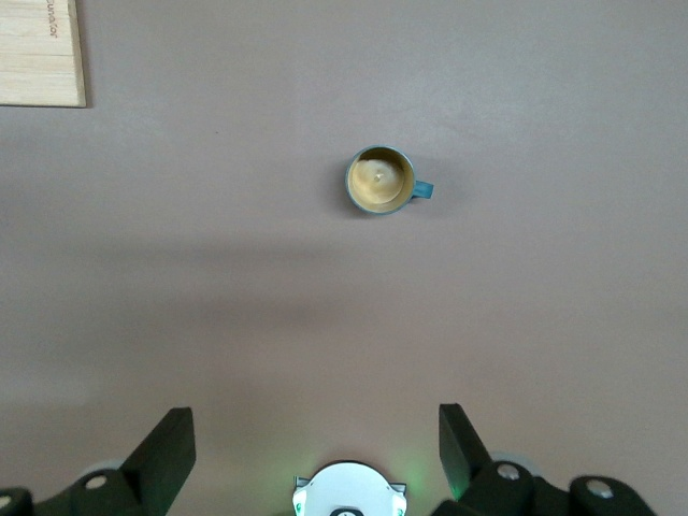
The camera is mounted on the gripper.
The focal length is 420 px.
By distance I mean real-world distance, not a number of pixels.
The distance from the spot at [424, 272] to the spot at [82, 22] is 59.2 cm.
The spot at [56, 149] has a depth from the camera of 60.7 cm.
From the lens, the spot at [82, 22] is about 56.6 cm away.
Of the spot at [520, 354] and the spot at [391, 37], the camera is closer to the spot at [391, 37].
The spot at [38, 104] appears at a camera distance of 58.5 cm.
The real-world distance between the spot at [38, 104] and the spot at [511, 20] is approximately 66.1 cm.
From where the picture was taken, the spot at [511, 20] is about 53.9 cm away.
The 3D distance between the spot at [56, 149] and the spot at [391, 37] comes to 50.9 cm.
